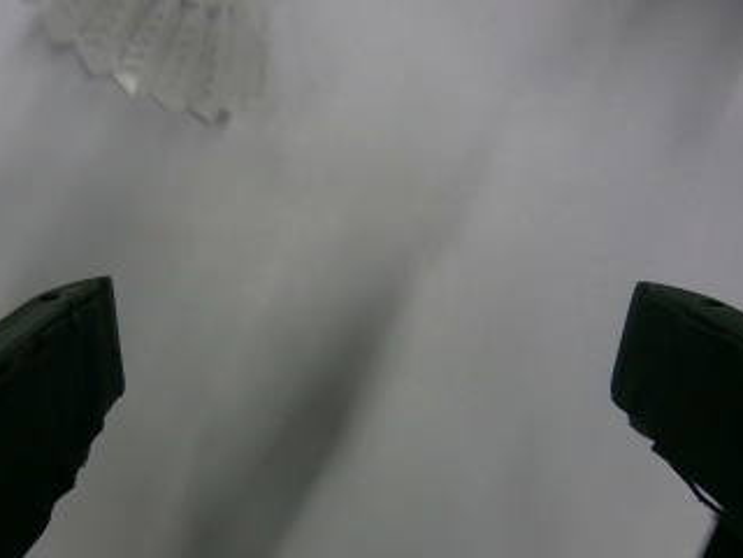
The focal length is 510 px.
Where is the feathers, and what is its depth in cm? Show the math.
Location: (163, 40)
Edge pixels: (82, 61), (265, 61)
Size in pixels = 265 − 82 = 183 px
Real size ≈ 5.5 cm
Distance = focal length × real size / size in pixels = 510 × 5.5 / 183 = 15.3 cm
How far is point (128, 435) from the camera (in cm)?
15.2
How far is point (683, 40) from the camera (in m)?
0.170
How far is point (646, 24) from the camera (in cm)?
16.9
